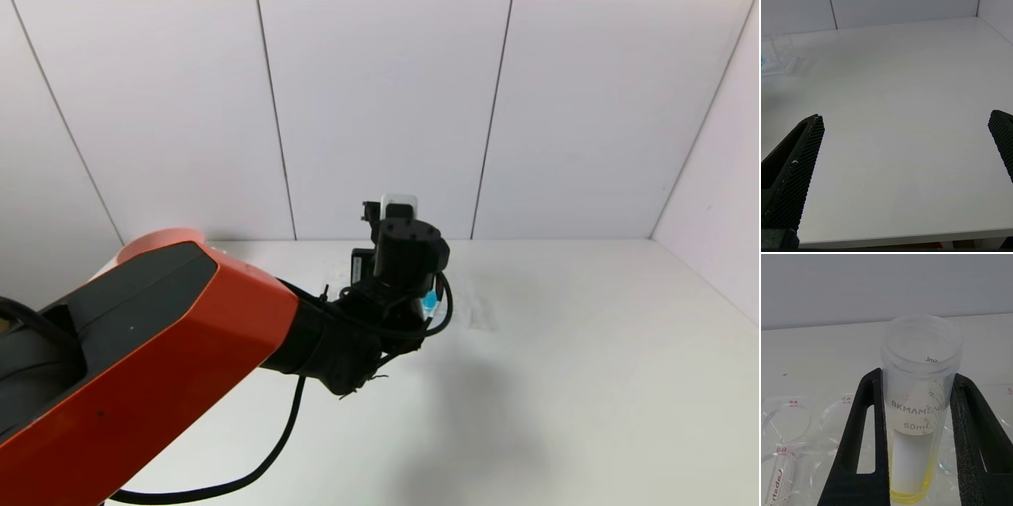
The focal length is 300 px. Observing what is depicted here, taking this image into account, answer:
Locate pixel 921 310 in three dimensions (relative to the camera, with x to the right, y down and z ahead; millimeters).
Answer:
(42, -85, 371)

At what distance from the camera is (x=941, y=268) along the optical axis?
332 millimetres

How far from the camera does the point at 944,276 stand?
0.34 metres

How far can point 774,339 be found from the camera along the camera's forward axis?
371 millimetres

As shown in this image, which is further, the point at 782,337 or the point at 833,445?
the point at 782,337

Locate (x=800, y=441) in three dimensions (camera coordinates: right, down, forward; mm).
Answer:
(-78, 56, 272)

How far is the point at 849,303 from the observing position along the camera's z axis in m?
0.36

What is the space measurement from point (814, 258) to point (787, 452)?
19.9 centimetres

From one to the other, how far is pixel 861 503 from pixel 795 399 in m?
0.25

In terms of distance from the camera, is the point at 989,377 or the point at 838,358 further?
the point at 838,358

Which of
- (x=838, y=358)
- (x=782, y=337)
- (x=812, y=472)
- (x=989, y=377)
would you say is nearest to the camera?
(x=812, y=472)

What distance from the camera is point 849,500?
73 mm

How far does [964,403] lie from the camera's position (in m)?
0.11

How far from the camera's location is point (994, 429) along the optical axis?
0.09m

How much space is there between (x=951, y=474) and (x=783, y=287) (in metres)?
0.27

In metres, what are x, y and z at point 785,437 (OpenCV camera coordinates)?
(-0.094, 0.053, 0.277)

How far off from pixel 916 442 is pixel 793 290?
27.8 cm

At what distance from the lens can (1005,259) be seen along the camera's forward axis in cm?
32.8

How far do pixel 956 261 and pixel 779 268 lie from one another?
19.0cm

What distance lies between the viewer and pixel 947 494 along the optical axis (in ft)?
0.75

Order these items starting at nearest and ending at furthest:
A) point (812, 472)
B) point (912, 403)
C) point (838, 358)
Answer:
point (912, 403) < point (812, 472) < point (838, 358)

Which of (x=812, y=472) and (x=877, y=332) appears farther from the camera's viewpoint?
(x=877, y=332)

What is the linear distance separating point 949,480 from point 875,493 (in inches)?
6.98
